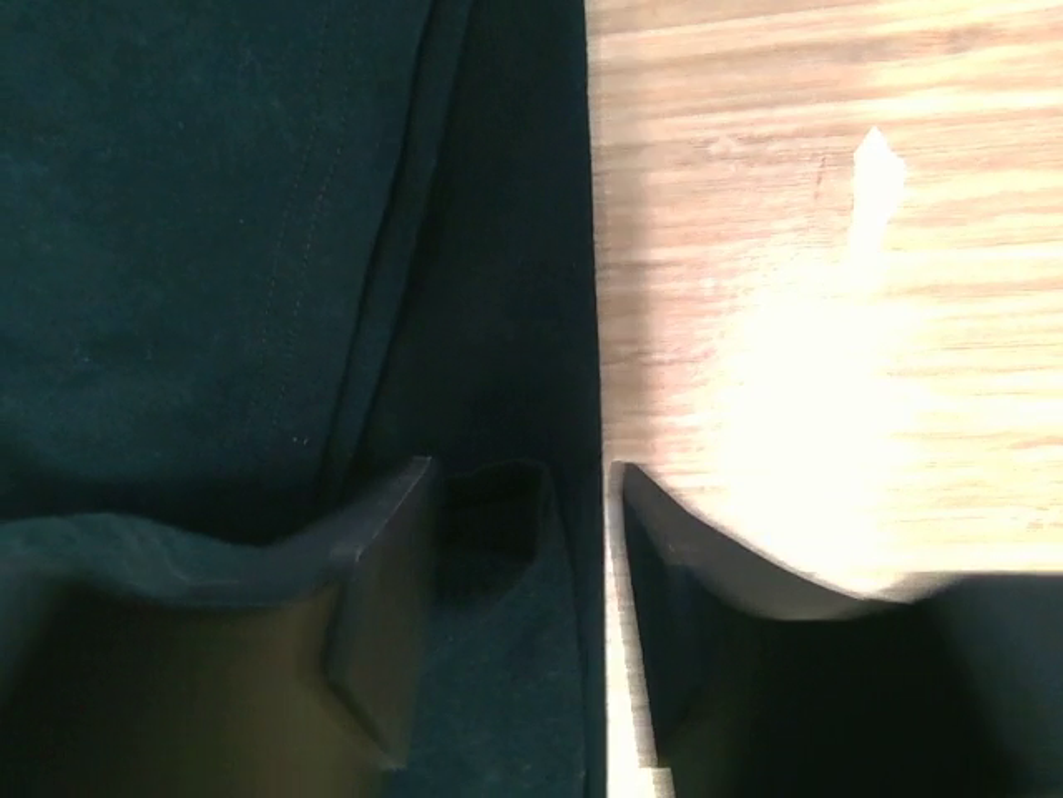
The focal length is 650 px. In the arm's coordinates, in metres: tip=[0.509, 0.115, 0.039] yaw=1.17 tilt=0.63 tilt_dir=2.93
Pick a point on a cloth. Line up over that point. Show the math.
Cloth: pixel (296, 245)
Spot straight below the gripper: (529, 457)
Error right in the picture ≈ -0.058 m
Error up in the picture ≈ 0.050 m
Picture right, in the arm's axes = (cos(yaw), sin(yaw)) = (cos(1.17), sin(1.17)) = (0.390, 0.921)
Picture up, in the arm's axes = (-sin(yaw), cos(yaw)) = (-0.921, 0.390)
Move = error right * picture right + error up * picture up = -0.058 * (0.390, 0.921) + 0.050 * (-0.921, 0.390) = (-0.069, -0.034) m
Target = tip + move = (0.509, 0.115) + (-0.069, -0.034) = (0.440, 0.081) m
Distance to move = sqrt((-0.069)^2 + (-0.034)^2) = 0.077 m
Lined up before the move (within 0.02 m)? 0.077 >= 0.02, so no
